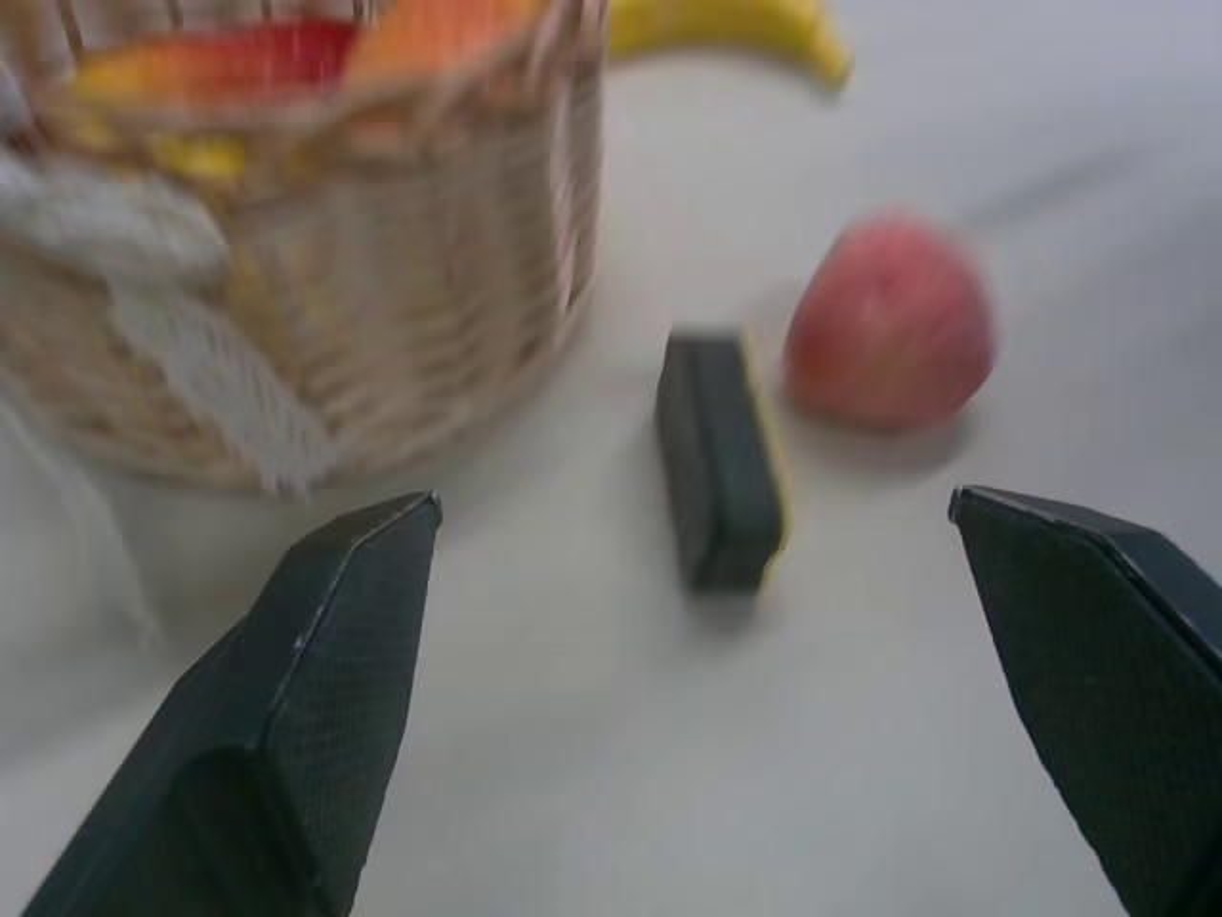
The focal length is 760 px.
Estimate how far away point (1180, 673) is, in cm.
6.2
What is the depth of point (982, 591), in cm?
9.5
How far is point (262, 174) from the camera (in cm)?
13.7
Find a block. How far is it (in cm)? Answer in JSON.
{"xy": [718, 461], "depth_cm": 18.7}
